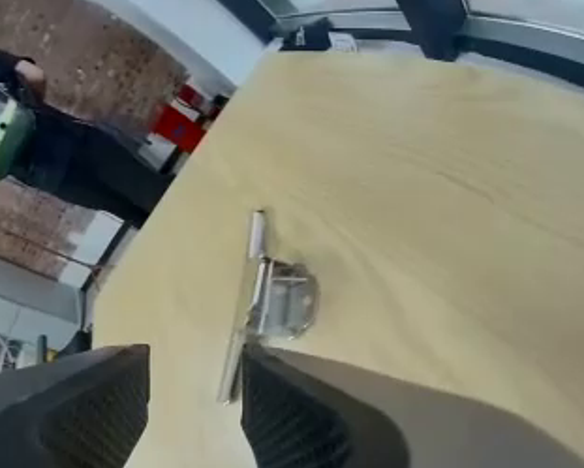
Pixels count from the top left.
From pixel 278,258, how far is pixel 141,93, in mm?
around 2304mm
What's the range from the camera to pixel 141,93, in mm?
around 1874mm
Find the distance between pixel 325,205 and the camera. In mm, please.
around 232mm
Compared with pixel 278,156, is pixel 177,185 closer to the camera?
no
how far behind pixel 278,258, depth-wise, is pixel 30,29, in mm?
around 895mm
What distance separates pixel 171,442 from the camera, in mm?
around 221mm
